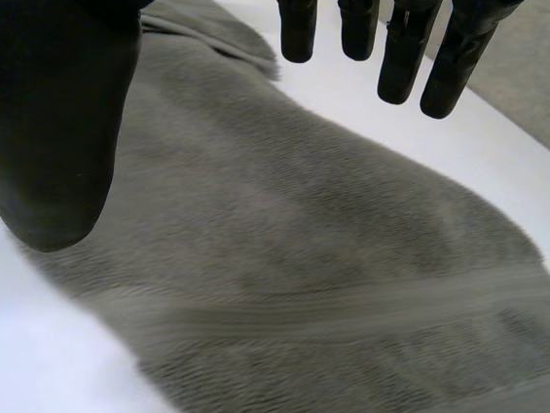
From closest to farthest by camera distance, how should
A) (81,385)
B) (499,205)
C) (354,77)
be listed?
(81,385) → (499,205) → (354,77)

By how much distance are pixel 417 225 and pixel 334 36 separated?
0.427 m

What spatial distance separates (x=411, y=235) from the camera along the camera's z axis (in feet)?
1.011

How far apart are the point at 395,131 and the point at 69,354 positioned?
0.400 meters

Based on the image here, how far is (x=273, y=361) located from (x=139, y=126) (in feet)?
0.722

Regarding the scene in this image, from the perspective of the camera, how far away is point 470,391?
0.788 ft

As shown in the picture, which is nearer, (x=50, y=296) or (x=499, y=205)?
(x=50, y=296)

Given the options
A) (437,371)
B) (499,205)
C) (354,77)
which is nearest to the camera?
(437,371)

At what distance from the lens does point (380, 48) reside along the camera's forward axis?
2.113 ft

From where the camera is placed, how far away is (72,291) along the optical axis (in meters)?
0.216

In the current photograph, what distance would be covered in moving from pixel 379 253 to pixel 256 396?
0.460 ft

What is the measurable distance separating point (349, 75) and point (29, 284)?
1.520 feet

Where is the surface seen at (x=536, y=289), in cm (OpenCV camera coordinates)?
(22.9, 7.3, 33.0)

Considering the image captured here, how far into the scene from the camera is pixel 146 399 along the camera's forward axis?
0.191 meters

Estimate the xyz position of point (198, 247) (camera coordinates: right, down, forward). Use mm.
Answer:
(-50, 27, 253)

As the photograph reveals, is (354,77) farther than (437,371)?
Yes

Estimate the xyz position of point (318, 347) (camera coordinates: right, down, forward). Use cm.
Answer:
(2.7, 8.5, 23.3)

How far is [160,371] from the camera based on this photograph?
7.92 inches

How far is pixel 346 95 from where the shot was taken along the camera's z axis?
489 mm

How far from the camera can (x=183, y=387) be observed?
0.652ft

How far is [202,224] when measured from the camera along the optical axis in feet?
0.880

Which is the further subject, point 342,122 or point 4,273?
point 342,122

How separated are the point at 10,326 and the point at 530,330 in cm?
34.9
